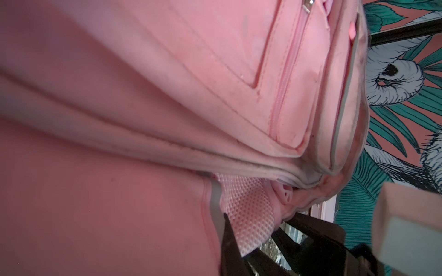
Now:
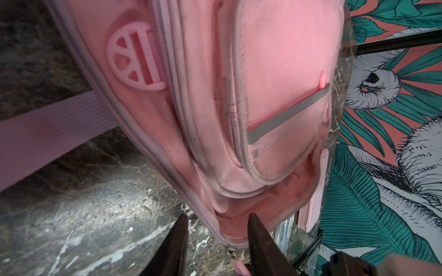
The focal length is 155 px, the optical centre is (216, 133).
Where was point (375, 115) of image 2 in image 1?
[394, 111]
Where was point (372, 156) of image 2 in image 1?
[392, 157]
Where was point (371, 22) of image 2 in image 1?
[387, 8]
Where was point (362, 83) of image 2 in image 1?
[379, 76]
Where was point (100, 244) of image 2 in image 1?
out of view
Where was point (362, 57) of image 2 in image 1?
[377, 48]
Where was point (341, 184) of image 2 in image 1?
[357, 187]
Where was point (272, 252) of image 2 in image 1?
on the gripper
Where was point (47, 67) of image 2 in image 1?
moved
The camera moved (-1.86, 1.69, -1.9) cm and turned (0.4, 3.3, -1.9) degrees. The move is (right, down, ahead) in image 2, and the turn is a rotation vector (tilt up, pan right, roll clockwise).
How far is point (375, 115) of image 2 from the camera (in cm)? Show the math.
In image 1: (394, 111)
Lens distortion: small
With the camera's turn undone = (394, 111) rotated by (-0.4, -3.3, 1.9) degrees = (375, 119)
Shift in y = 119 - 115 = 4 px, too small to triangulate
Estimated depth ~ 59.6 cm
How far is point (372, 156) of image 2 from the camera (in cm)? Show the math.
In image 1: (392, 157)
Lens distortion: small
With the camera's turn undone = (392, 157) rotated by (-0.4, -3.3, 1.9) degrees = (372, 162)
Shift in y = 162 - 156 = 6 px, too small to triangulate
Estimated depth ~ 58.6 cm
